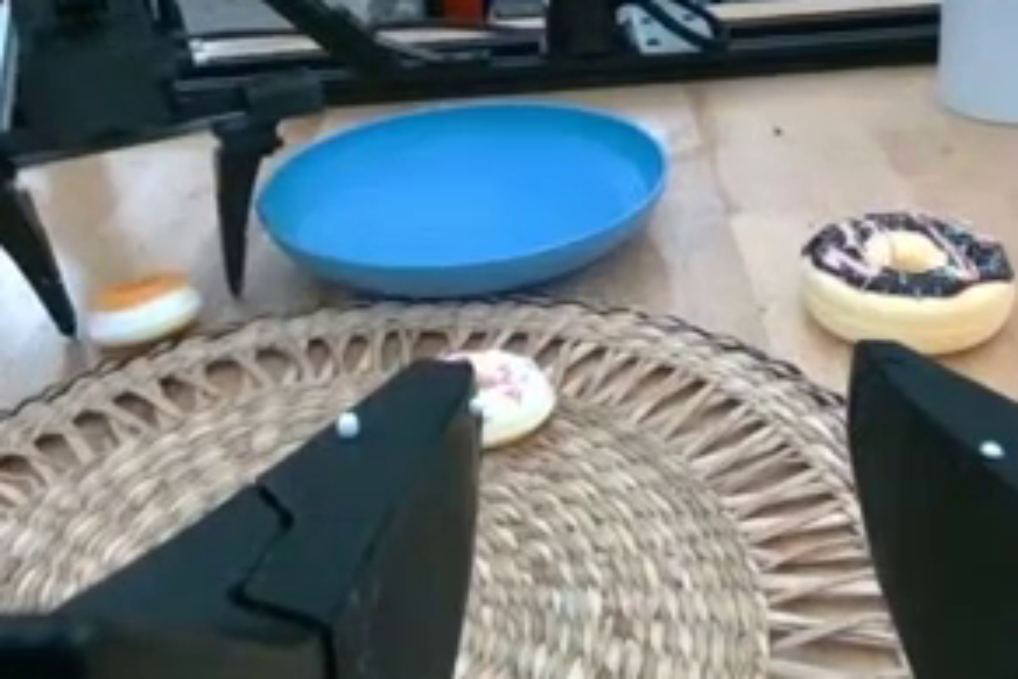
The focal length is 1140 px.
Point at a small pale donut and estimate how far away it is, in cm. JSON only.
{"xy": [907, 274], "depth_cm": 42.8}
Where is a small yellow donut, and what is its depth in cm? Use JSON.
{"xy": [145, 309], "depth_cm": 49.6}
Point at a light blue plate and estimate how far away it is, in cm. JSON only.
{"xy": [463, 201], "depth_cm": 58.5}
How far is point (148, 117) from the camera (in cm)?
44.3
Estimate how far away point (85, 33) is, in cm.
42.7
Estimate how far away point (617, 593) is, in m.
0.320
